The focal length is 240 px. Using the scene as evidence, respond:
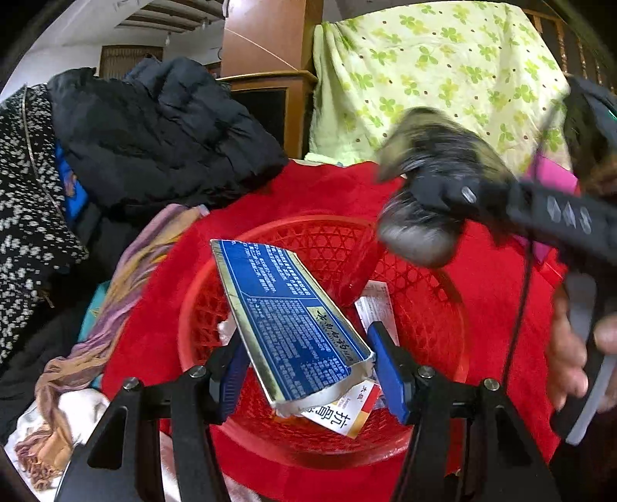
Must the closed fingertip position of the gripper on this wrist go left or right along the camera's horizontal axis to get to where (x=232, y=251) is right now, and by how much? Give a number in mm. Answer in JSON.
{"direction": "left", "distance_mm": 38}

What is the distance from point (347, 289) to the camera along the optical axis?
0.214 metres

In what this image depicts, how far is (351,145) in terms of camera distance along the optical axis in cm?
97.8

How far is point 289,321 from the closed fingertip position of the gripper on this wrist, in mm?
42

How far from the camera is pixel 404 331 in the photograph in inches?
9.18

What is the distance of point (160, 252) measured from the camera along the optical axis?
0.940 ft

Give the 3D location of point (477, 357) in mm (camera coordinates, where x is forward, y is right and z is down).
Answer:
(261, 249, 138)

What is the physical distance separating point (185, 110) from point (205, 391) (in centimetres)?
60.1

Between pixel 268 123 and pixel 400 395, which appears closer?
pixel 400 395

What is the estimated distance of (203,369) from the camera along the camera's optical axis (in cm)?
7.2

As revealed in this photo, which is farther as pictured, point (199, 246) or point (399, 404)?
point (199, 246)

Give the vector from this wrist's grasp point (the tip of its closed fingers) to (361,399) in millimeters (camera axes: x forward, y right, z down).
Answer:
(18, 39, 63)

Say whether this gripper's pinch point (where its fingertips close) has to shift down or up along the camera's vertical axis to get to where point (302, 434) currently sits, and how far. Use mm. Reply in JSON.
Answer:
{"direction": "down", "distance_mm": 93}

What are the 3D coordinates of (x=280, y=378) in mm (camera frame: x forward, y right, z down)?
(66, -8, 35)

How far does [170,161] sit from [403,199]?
44.1cm

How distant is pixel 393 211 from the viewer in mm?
135

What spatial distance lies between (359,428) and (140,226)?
39.2cm

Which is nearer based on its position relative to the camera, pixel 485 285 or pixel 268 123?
pixel 485 285

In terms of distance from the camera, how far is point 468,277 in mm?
416

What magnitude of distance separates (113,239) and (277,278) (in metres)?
0.338

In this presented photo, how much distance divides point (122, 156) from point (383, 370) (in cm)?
41.5

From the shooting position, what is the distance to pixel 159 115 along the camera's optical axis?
429 millimetres

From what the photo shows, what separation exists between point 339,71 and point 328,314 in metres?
1.066

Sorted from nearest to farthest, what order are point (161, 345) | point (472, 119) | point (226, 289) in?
point (226, 289)
point (161, 345)
point (472, 119)

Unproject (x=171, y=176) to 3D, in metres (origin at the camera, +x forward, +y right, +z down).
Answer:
(0.334, -0.232, -0.149)

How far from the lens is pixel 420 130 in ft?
0.390

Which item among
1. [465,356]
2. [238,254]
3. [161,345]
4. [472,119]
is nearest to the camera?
[238,254]
